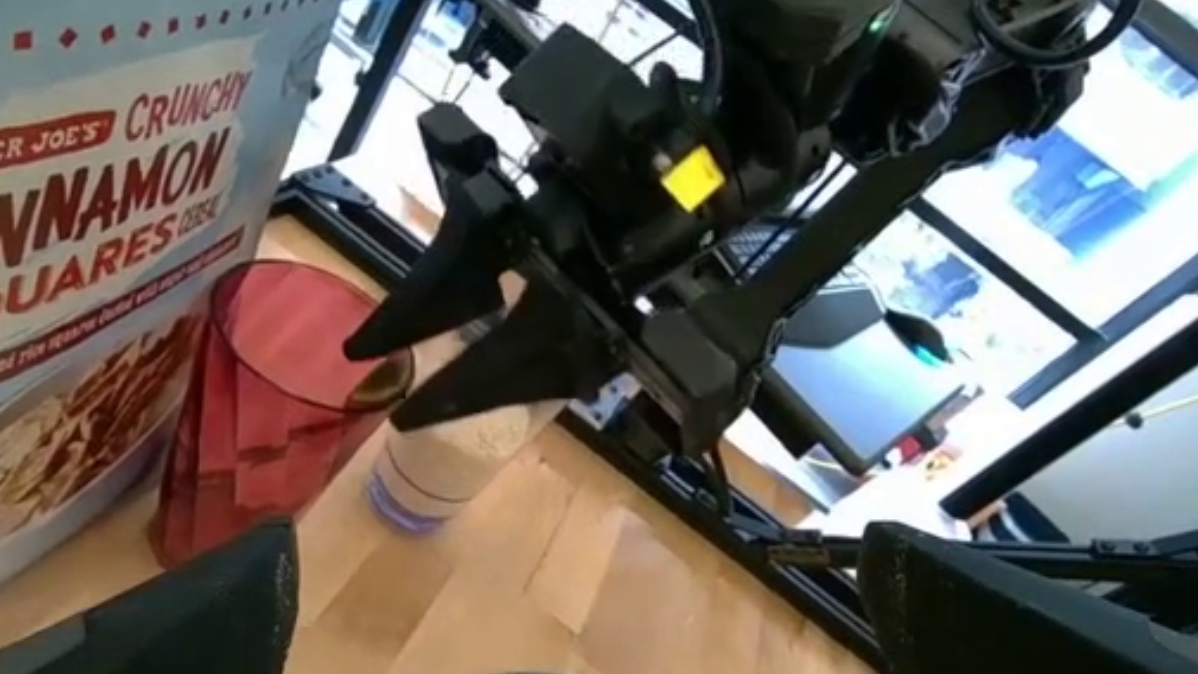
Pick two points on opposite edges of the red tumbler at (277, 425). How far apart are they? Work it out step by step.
Real span ≈ 7.5 cm
Opposite edges: (182, 402), (357, 445)
Span in pixels = √((357 − 182)² + (445 − 402)²) = 180 px
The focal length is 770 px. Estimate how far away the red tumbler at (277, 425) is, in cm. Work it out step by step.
Depth = focal length × real span ÷ span in pixels = 770 × 7.5 ÷ 180 = 32.1 cm
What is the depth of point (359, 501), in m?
0.484
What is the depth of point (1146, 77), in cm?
266.2
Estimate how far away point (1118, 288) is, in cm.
297.9
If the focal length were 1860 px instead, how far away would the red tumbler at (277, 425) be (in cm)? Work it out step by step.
Depth = focal length × real span ÷ span in pixels = 1860 × 7.5 ÷ 180 = 77.5 cm
